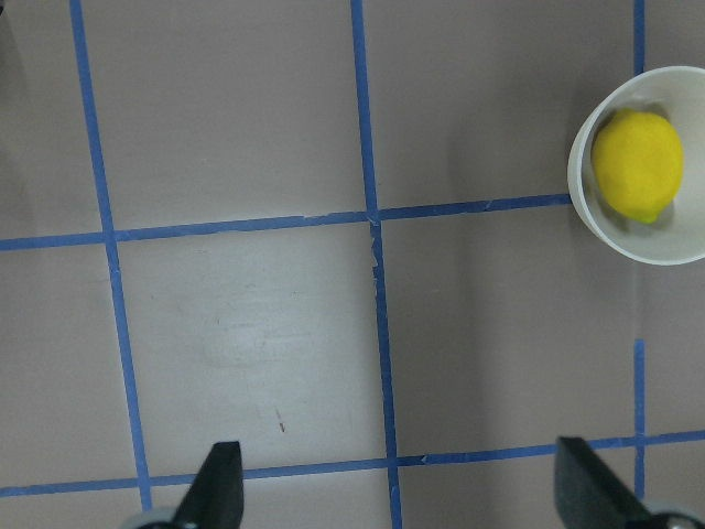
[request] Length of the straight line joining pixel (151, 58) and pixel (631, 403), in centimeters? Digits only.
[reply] 54.2
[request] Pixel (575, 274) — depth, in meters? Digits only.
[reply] 0.472
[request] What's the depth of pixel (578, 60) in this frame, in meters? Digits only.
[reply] 0.446
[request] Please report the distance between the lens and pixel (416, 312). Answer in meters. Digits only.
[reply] 0.474
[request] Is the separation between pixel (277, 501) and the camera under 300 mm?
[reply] No.
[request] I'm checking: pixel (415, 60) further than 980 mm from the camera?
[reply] No.
